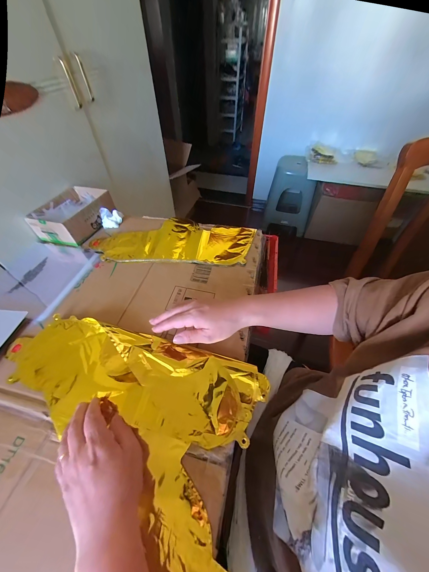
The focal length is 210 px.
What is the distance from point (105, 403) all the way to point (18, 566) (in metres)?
0.154

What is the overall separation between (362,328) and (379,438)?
0.158 meters

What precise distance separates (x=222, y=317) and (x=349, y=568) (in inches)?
9.53

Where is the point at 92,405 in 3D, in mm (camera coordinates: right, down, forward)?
(-161, 158, 271)

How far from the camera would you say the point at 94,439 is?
23.2 cm

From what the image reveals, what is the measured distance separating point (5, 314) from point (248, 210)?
2.055 m

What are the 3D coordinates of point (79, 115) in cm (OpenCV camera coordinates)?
(-40.7, -51.5, 61.9)

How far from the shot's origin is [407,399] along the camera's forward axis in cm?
18.6

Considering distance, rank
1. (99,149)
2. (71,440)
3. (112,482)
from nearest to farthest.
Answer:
(112,482)
(71,440)
(99,149)

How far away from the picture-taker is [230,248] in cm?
52.6

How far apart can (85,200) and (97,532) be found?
2.380 feet

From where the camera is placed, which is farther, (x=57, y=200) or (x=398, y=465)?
(x=57, y=200)

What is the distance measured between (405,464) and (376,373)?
0.250 ft

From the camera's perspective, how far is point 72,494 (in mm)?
209

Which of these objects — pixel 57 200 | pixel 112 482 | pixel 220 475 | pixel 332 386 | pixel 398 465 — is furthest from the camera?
pixel 57 200

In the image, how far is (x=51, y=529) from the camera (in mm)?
231

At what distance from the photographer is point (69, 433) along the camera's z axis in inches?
9.75

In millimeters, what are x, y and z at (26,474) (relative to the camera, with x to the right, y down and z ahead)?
(-240, 241, 262)

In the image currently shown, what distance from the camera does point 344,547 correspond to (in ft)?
0.516

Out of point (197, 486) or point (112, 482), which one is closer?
point (112, 482)

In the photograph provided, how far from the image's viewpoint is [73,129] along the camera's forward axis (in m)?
0.645

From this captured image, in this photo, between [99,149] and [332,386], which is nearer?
[332,386]

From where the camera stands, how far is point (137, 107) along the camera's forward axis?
999 millimetres
